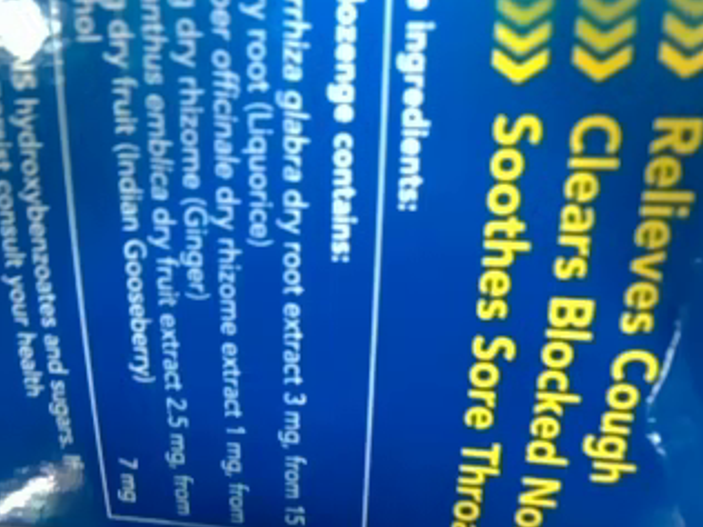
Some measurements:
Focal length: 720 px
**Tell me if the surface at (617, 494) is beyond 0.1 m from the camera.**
No.

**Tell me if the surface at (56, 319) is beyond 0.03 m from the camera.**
Yes.

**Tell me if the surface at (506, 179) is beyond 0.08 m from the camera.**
No.

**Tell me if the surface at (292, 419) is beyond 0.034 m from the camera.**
Yes.

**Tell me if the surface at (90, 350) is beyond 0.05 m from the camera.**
Yes.

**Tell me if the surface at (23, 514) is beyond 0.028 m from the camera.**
Yes.

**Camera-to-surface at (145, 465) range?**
0.067 m.

